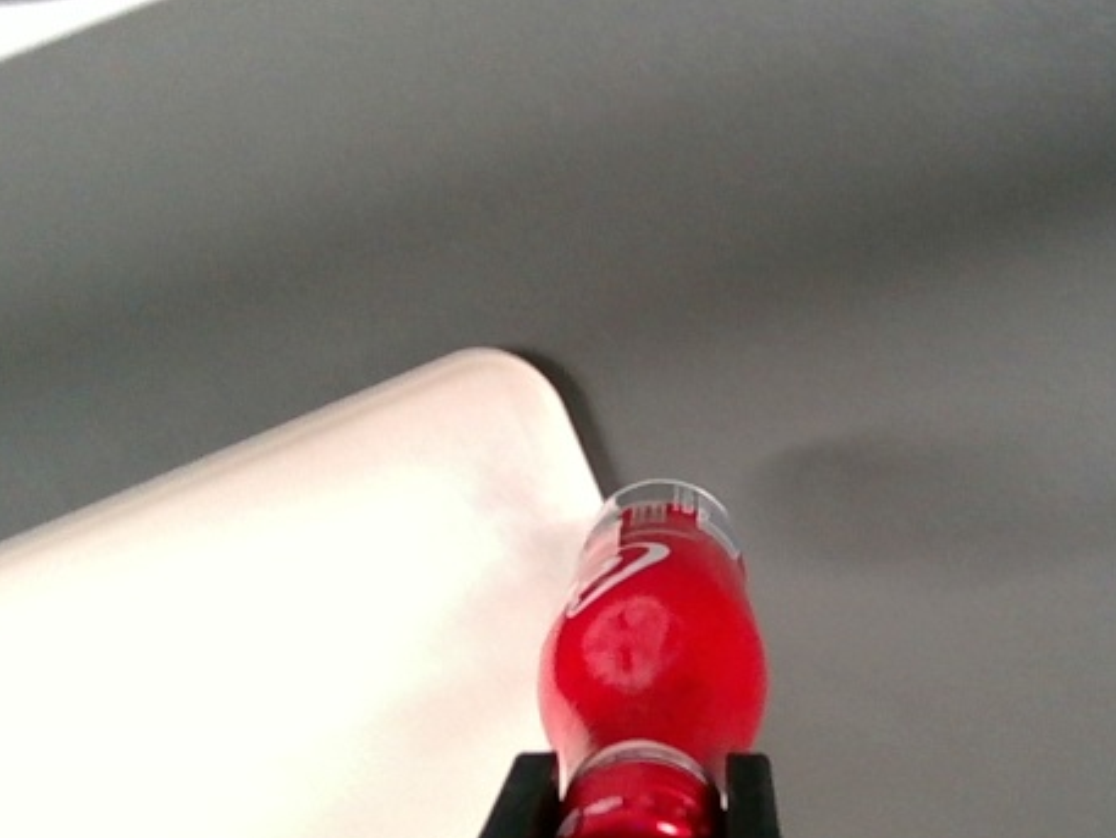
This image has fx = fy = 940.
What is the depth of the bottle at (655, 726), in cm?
17.7
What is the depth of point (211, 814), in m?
0.43
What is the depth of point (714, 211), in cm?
38.0
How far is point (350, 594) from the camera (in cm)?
41.0
